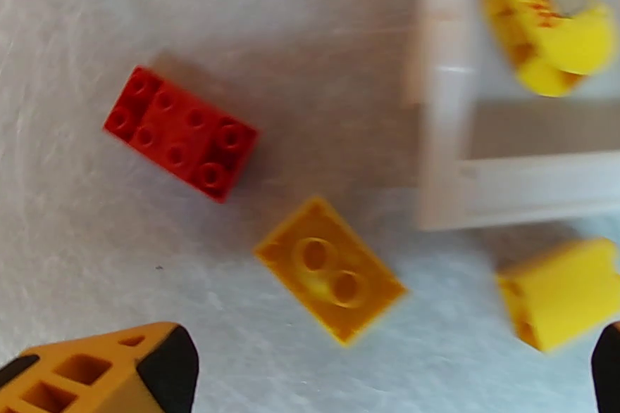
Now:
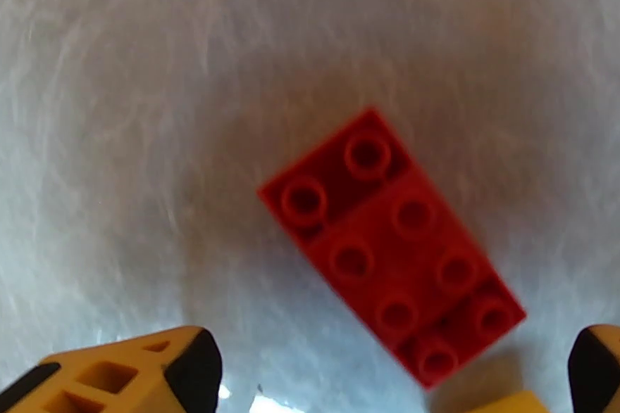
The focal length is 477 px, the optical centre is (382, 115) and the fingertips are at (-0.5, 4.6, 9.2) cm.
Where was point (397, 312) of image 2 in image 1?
[177, 155]
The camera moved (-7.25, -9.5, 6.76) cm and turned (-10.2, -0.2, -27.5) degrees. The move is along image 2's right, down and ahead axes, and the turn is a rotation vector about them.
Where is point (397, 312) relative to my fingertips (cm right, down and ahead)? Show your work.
Same point in image 1: (177, 155)
Lens distortion: small
With the camera's turn undone = (177, 155) rotated by (10.2, 0.2, 27.5) degrees = (200, -28)
Parallax in y = -28 - 312 = -340 px
Pixels from centre = -28 - 115 = -143 px
Depth = (focal length * move down - pixels from centre * move ahead) / parallax = (477 * (-9.5) - (-143) * 6.76) / (-340) = (-4531.5 - (-966.68)) / (-340) = -3564.82 / (-340) = 10.5 cm
Right of the camera: about 0.4 cm
Down from the camera: about 4.6 cm
From the fingertips = (right, down, depth) - fingertips = (0.4, 4.6, 10.5) - (-0.5, 4.6, 9.2) = (0.9, 0.0, 1.3) cm
If I closed now, would that point be between the fingertips? maybe
